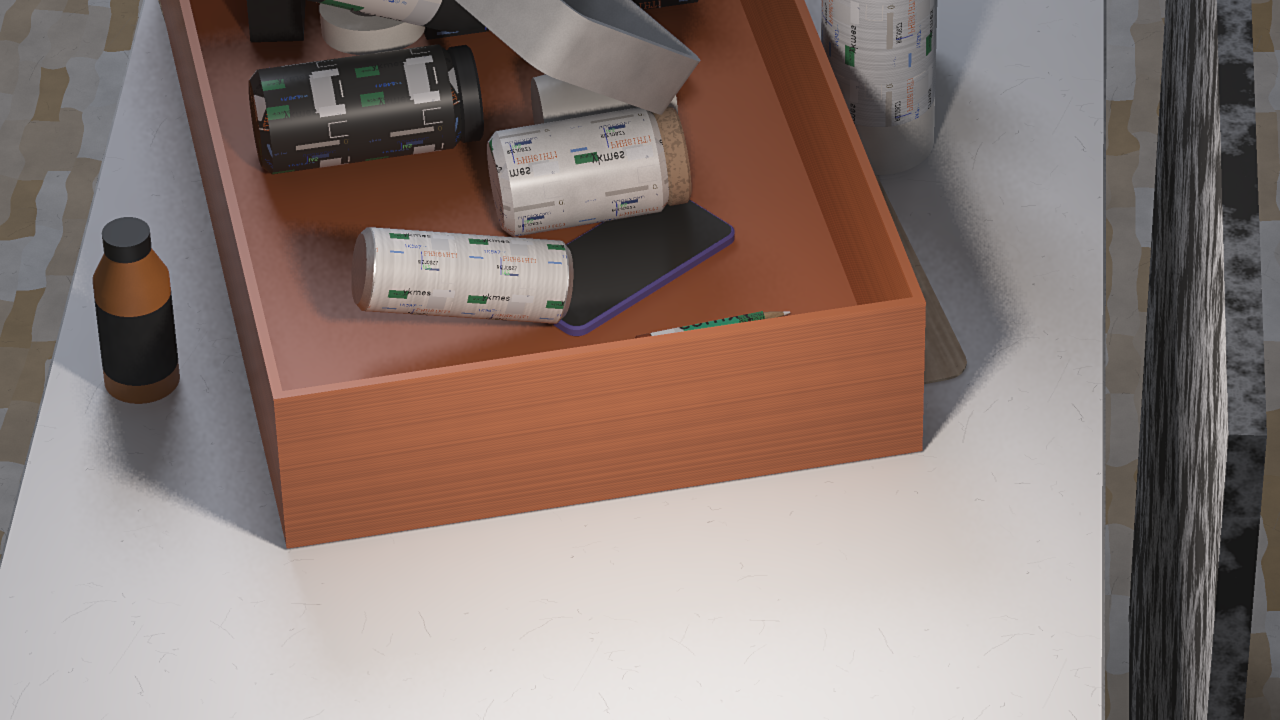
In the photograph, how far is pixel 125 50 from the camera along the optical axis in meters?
4.735

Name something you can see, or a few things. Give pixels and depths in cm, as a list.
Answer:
- bottle [135, 315]: 308.0 cm
- can [461, 275]: 310.6 cm

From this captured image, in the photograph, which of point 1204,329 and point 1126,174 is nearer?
point 1204,329

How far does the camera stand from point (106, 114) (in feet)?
15.283

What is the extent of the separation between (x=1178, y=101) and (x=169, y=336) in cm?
74.0

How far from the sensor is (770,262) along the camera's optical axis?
3215 millimetres

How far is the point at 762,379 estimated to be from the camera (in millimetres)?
3009

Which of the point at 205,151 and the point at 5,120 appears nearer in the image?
the point at 205,151

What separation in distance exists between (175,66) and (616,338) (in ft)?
1.409

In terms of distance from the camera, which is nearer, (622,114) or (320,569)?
(320,569)

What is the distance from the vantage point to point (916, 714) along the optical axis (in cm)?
289.7

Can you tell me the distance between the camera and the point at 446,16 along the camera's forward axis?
10.731 ft

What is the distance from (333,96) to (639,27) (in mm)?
208

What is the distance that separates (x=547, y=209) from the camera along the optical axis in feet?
10.482

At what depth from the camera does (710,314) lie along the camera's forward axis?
10.418 feet

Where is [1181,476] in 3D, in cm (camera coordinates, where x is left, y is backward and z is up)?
(-34.4, -313.8, -7.4)

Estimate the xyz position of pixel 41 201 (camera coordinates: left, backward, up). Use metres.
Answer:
(0.552, -4.558, 0.146)

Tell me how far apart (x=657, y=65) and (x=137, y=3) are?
171.3 cm
